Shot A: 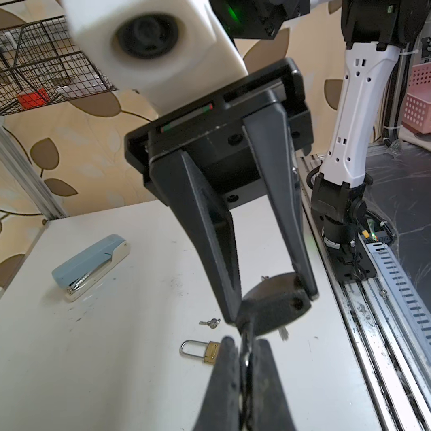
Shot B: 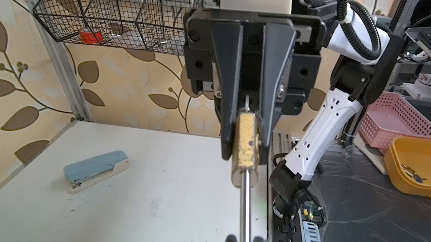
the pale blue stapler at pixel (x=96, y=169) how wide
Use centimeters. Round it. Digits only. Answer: 7
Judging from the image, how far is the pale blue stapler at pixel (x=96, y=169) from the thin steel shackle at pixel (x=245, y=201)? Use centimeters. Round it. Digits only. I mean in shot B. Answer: 65
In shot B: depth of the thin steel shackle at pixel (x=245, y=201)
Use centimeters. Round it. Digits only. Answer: 9
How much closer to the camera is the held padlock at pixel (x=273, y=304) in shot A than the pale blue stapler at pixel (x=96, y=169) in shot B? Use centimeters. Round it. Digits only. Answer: 48
